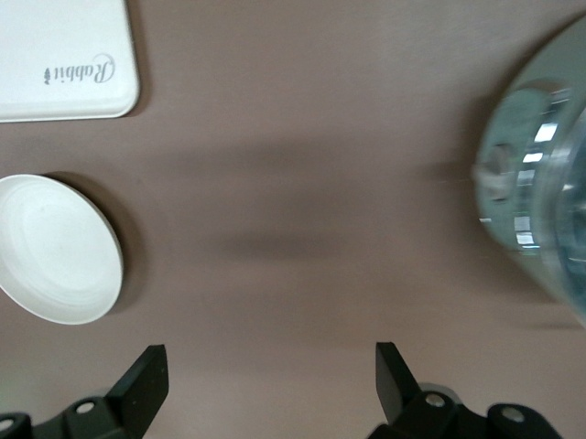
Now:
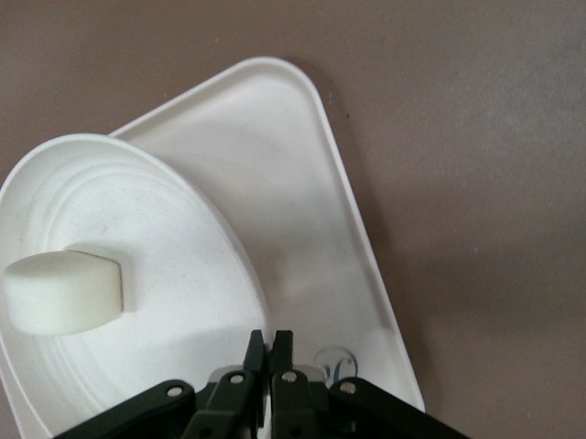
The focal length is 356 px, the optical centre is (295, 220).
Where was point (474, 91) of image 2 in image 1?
out of view
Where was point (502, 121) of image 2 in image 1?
out of view
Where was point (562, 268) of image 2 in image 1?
[208, 16]
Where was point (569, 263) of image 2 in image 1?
[211, 14]
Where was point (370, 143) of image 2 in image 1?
out of view
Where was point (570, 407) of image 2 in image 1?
[202, 88]
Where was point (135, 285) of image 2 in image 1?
out of view
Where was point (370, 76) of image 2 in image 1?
out of view
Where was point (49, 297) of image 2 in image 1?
out of view
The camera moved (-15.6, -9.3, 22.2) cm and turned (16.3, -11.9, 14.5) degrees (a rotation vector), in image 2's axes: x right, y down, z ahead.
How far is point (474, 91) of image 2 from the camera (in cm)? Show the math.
In image 1: out of view, so can't triangulate
Estimated depth ~ 15.4 cm
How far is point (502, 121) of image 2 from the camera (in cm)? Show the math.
In image 1: out of view, so can't triangulate
Estimated depth ~ 15.3 cm
